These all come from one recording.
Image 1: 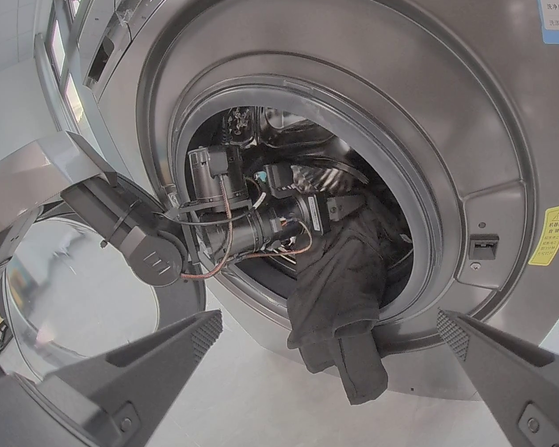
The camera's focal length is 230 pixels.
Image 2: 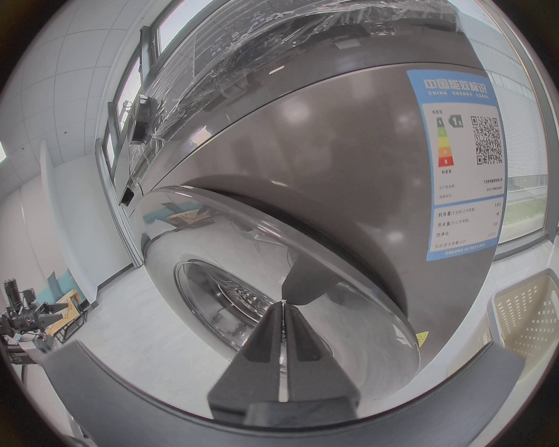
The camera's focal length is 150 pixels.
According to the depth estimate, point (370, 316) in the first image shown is 23.4 cm from the camera.
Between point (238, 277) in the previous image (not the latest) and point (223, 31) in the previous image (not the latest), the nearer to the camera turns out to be point (223, 31) in the previous image (not the latest).
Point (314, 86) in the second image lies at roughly 6.2 cm from the camera.
